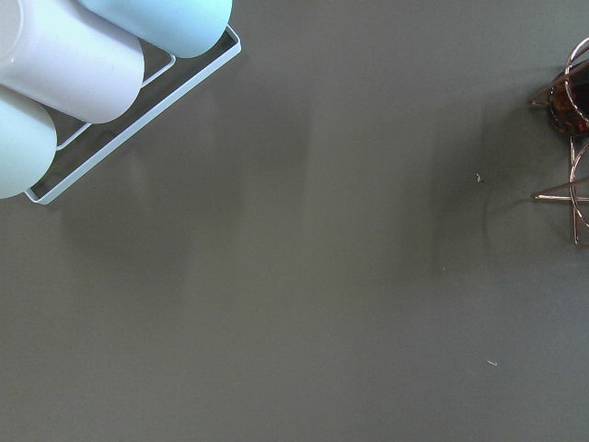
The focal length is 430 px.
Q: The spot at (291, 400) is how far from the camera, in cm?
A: Estimated at 36.2 cm.
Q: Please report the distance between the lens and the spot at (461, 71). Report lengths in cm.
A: About 40.1 cm.
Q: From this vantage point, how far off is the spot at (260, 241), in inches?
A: It's about 14.8 in away.
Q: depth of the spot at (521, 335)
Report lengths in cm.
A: It's about 37.6 cm away.
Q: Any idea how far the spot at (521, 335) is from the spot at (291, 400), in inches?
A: It comes to 8.2 in.
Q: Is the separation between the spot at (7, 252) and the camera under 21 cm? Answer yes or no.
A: No.
